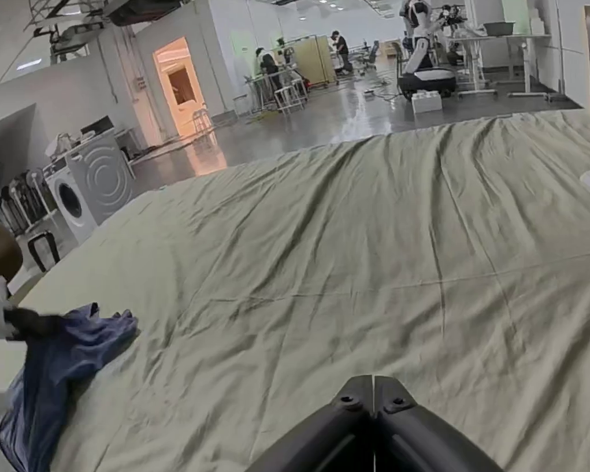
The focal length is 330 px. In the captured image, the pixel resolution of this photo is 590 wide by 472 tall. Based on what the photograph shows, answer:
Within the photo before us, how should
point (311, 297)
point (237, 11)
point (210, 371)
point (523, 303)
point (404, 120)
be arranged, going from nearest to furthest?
point (523, 303) < point (210, 371) < point (311, 297) < point (404, 120) < point (237, 11)

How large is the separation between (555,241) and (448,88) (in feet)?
12.070

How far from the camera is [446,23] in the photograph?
127.67 inches

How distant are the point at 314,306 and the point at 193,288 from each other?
0.255 meters

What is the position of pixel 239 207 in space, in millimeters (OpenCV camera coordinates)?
(-145, -72, 848)

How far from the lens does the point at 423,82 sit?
3.355 meters

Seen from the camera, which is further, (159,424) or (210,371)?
(210,371)

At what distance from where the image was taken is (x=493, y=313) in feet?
1.056

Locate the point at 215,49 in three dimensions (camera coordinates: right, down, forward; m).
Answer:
(-1.862, -3.872, 6.234)

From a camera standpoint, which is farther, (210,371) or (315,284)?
(315,284)

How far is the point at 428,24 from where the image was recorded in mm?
3098

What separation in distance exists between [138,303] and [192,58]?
7395 millimetres

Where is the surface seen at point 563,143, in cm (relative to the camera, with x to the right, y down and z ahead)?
(65.3, -24.2, 60.2)

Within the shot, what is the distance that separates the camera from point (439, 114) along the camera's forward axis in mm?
2895

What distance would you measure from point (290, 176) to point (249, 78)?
6.598 meters

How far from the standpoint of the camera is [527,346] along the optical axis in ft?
0.878

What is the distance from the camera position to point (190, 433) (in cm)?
32.7

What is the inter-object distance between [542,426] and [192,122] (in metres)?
7.825

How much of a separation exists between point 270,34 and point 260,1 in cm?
94.0

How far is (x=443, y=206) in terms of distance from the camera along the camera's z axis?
545 millimetres

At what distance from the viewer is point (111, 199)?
8.616ft

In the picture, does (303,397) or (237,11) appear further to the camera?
(237,11)

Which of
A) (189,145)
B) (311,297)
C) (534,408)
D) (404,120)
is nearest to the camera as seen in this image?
(534,408)
